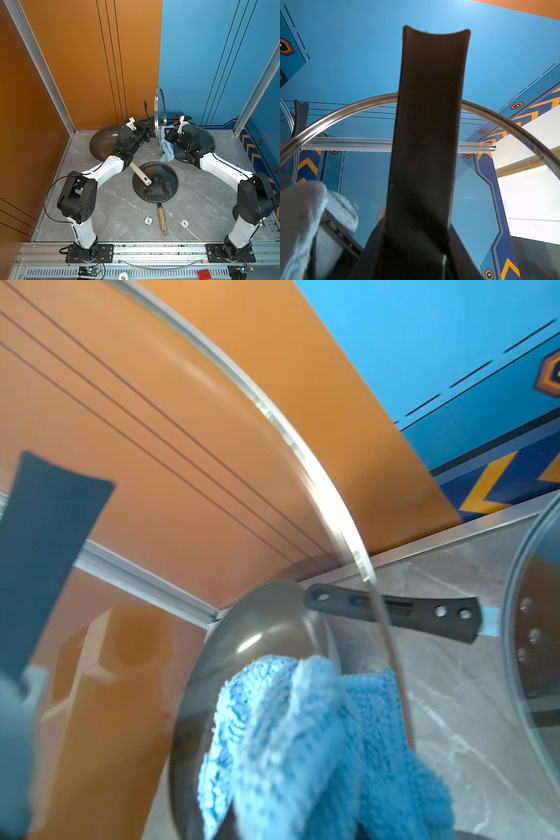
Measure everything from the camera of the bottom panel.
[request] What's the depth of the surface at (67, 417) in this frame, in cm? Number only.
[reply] 40.6
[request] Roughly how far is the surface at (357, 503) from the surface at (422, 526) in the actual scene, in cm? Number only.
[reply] 9.9
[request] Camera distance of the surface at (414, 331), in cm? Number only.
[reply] 25.7
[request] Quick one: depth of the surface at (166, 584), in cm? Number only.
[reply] 70.6
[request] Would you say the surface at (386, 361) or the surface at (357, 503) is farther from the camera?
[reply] surface at (357, 503)
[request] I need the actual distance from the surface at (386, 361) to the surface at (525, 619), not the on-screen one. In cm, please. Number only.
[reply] 23.3
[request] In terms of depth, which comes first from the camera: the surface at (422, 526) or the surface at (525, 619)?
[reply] surface at (525, 619)
